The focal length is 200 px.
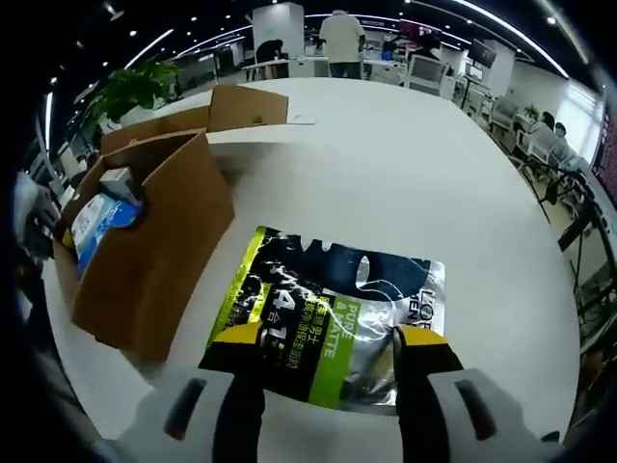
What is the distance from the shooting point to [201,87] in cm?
332.8

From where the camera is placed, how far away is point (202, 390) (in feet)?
0.148

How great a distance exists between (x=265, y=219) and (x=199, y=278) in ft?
0.265

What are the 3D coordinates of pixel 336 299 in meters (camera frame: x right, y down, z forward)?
(0.008, 0.044, 0.135)

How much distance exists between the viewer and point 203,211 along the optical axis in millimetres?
137

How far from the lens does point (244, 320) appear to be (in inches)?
4.88

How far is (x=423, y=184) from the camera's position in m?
0.217

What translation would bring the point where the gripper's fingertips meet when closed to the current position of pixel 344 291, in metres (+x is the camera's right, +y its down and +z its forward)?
(0.003, -0.016, 0.010)

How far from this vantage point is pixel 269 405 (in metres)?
0.090

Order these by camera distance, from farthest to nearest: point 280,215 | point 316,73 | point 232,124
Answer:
point 316,73 → point 280,215 → point 232,124

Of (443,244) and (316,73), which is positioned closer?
(443,244)

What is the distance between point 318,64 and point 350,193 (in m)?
3.023

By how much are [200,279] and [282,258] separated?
0.074 m

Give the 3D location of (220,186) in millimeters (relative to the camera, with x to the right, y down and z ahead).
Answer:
(-87, -41, 150)

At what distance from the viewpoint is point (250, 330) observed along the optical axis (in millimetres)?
95

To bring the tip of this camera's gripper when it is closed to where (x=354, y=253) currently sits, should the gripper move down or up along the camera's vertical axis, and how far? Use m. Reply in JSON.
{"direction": "up", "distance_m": 0.041}

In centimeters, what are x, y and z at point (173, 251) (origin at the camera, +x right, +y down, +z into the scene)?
(-10.4, 1.1, 11.0)

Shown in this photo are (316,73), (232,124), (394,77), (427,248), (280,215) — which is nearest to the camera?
(232,124)

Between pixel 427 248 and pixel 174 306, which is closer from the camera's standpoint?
pixel 174 306

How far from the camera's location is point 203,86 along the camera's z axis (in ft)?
10.936

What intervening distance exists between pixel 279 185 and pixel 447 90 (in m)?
4.346

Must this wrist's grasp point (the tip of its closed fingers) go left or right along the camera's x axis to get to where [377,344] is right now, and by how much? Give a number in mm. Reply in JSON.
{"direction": "right", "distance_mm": 23}

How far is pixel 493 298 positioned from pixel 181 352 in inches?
10.24

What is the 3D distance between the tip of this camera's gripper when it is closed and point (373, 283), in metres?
0.035

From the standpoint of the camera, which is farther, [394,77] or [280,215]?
[394,77]

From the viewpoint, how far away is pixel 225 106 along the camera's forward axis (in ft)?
0.395

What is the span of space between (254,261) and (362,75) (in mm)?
2968
